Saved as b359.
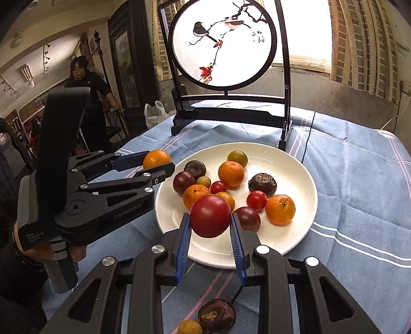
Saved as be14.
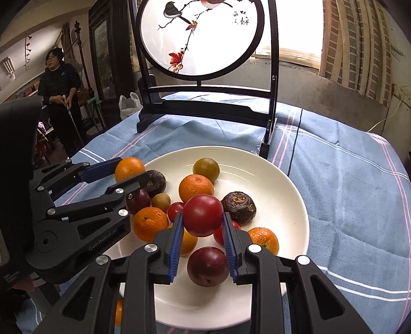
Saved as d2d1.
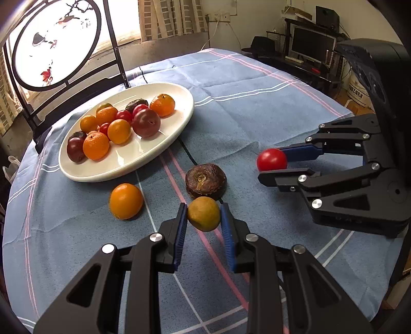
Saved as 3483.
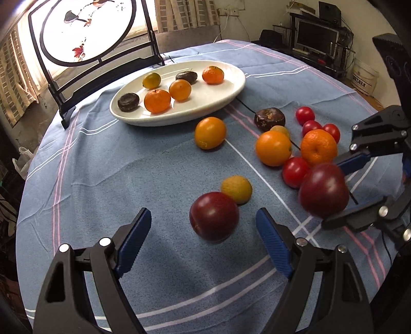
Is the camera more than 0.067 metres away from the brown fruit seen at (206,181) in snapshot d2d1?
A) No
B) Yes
B
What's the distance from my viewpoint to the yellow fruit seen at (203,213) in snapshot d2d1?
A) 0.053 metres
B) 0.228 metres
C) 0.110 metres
C
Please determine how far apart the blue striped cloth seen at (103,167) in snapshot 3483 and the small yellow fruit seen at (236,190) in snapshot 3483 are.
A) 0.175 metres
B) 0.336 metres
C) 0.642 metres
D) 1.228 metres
A
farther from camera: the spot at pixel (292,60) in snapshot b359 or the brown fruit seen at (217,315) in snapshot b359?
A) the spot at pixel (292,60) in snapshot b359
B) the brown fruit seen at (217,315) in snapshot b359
A
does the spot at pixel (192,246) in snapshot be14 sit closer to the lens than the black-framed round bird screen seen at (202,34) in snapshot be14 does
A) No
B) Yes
B
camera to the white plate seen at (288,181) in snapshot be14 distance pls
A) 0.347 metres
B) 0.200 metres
B
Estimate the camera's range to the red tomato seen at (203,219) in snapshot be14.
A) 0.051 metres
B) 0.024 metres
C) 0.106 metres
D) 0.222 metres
C
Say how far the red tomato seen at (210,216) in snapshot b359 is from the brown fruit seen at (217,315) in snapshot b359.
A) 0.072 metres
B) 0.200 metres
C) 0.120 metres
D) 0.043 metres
C
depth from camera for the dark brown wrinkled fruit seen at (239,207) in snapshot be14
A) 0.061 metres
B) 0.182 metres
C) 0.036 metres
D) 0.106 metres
B
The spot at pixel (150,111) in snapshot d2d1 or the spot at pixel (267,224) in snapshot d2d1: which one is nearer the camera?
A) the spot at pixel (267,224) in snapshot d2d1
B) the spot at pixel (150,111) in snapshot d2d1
A
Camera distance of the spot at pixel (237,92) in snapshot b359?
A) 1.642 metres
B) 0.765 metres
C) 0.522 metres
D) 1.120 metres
D
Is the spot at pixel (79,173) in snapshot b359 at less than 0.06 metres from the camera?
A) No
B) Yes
A
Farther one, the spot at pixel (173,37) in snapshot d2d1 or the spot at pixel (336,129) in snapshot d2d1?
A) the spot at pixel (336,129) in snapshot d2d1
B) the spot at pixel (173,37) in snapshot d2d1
B
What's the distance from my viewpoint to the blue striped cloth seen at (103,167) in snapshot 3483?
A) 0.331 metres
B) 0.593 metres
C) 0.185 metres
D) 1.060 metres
C
